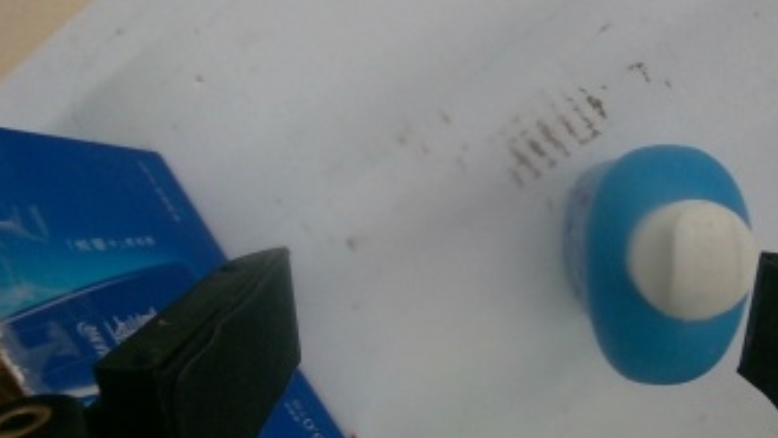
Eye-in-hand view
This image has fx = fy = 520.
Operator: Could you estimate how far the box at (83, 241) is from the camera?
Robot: 25.7 centimeters
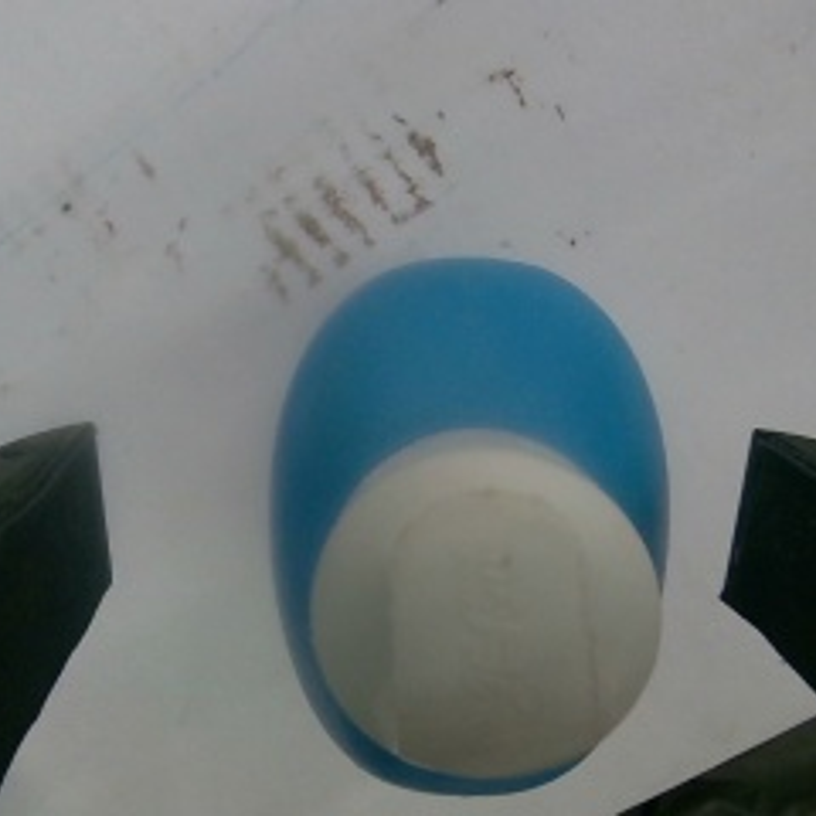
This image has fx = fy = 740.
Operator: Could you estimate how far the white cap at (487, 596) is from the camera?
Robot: 6.0 centimeters
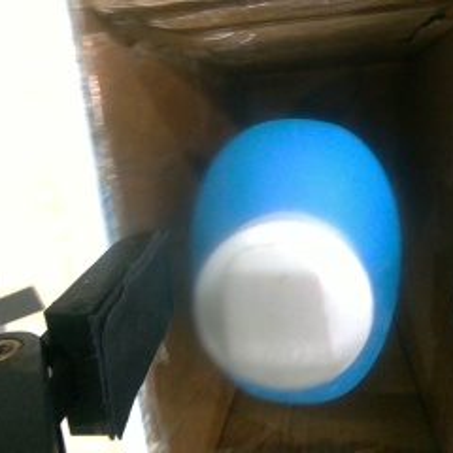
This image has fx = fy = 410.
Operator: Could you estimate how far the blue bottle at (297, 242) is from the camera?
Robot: 7.0 centimeters
